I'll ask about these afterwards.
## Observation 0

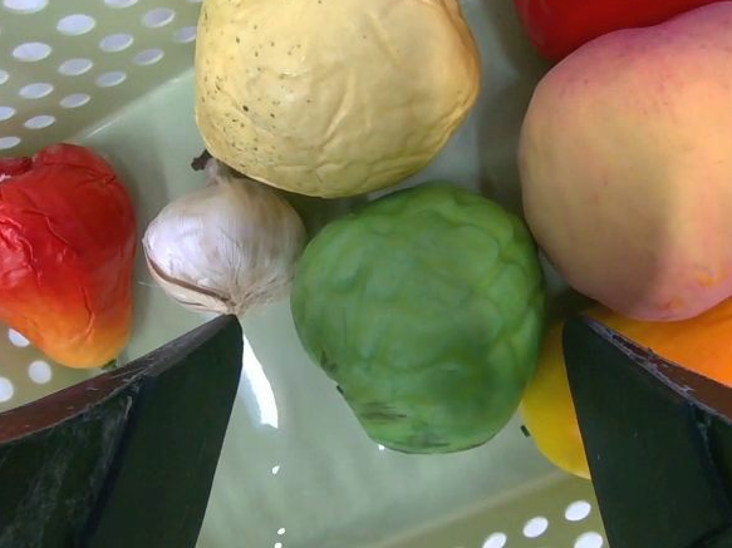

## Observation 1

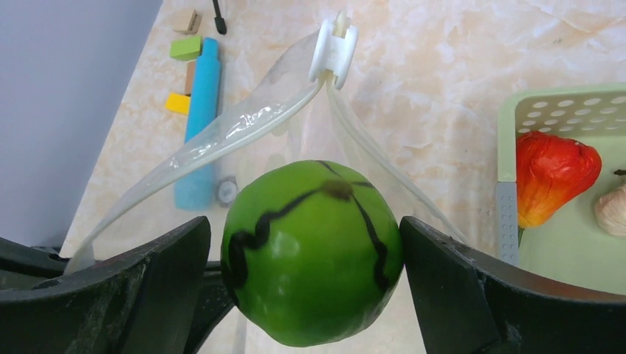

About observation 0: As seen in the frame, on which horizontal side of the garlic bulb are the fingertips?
right
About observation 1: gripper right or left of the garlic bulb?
left
